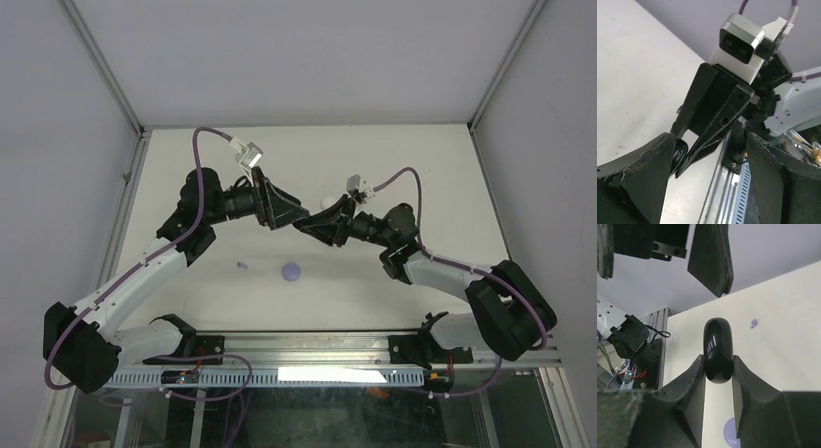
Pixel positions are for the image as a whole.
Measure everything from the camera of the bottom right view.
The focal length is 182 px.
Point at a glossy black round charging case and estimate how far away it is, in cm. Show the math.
Pixel: (718, 346)
Edges: (717, 317), (719, 383)
Apparent span = √((719 - 717)² + (383 - 317)²) = 66 px
Real span ≈ 4.9 cm
Distance = focal length · real span / apparent span = 182 · 4.9 / 66 = 13.5 cm
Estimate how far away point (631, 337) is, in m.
0.424
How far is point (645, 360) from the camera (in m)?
0.480
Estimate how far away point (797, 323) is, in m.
0.468
